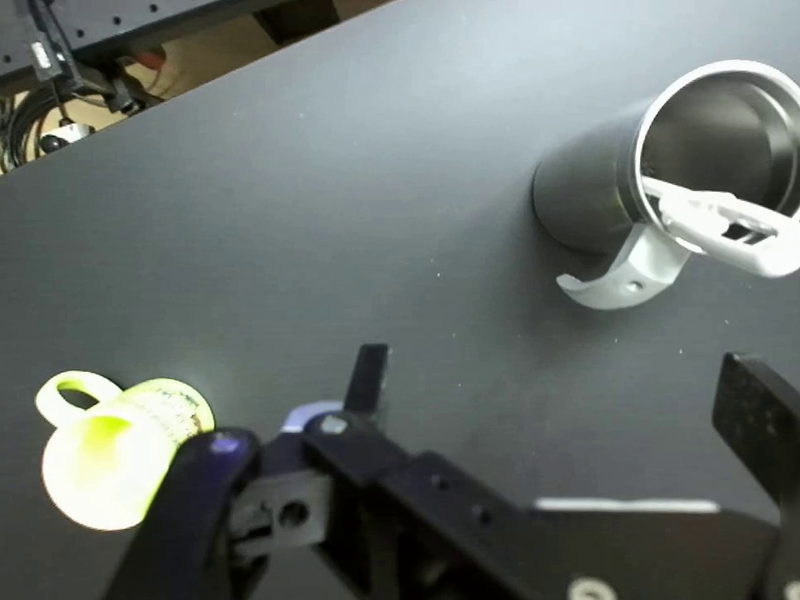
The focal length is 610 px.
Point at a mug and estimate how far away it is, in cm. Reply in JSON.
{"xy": [127, 450], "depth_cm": 44.2}
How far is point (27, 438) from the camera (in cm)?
51.7
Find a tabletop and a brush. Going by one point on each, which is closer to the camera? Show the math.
Tabletop: at (404, 207), depth ≈ 49.9 cm
Brush: at (706, 224), depth ≈ 24.6 cm
Comparison: 24.6 < 49.9
Answer: brush
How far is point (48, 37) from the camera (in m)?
0.456
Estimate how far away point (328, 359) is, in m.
0.514
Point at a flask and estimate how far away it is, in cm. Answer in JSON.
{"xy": [588, 187], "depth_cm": 35.1}
